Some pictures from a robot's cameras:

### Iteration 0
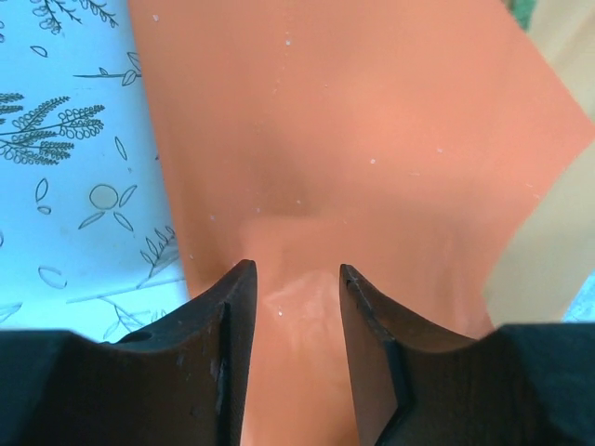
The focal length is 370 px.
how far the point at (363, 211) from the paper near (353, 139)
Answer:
39 mm

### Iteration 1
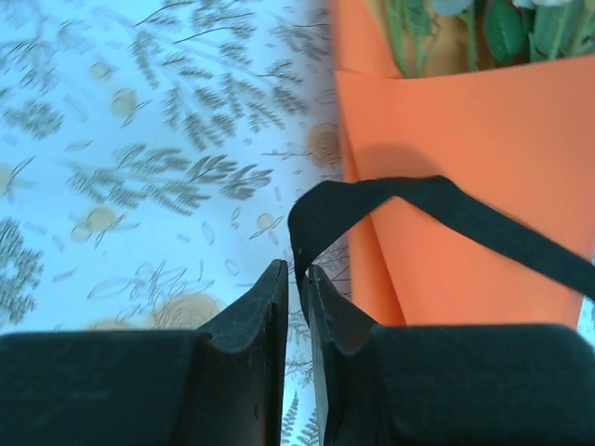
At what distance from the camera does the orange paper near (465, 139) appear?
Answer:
227 mm
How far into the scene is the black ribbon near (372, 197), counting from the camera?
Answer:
181 mm
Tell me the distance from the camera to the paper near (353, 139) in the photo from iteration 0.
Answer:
180 mm
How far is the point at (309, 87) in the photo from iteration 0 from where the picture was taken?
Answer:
161 mm
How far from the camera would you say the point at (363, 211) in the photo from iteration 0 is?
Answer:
196 mm
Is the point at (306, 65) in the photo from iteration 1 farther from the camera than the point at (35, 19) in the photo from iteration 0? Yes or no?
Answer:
yes
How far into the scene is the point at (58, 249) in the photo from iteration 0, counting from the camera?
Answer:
127 mm
